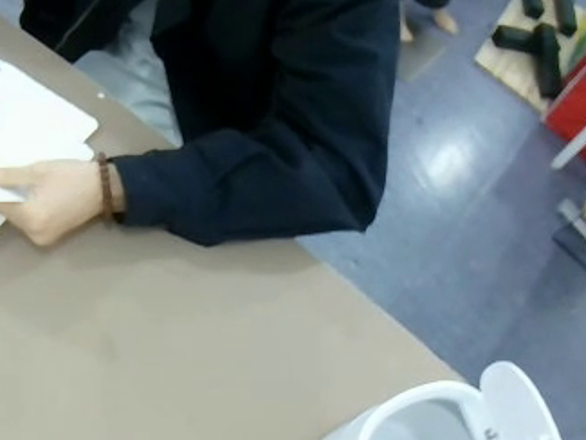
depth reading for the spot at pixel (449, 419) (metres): 0.51
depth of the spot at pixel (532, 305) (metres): 1.80
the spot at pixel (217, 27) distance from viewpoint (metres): 0.69
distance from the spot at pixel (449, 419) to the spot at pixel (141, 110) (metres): 0.58
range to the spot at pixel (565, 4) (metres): 2.42
